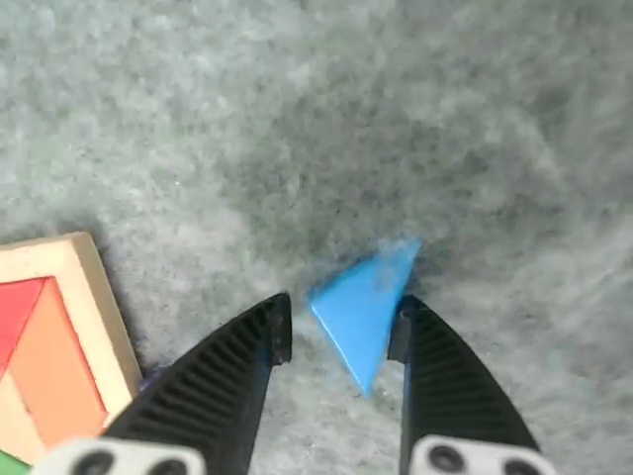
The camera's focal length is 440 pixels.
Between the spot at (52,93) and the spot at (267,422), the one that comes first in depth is the spot at (52,93).
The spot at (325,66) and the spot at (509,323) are 87mm apart.
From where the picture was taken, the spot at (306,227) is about 125mm away.
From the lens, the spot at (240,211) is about 126mm away.
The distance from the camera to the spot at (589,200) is 115mm.
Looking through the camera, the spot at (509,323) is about 128mm away.
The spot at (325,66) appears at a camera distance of 112mm.
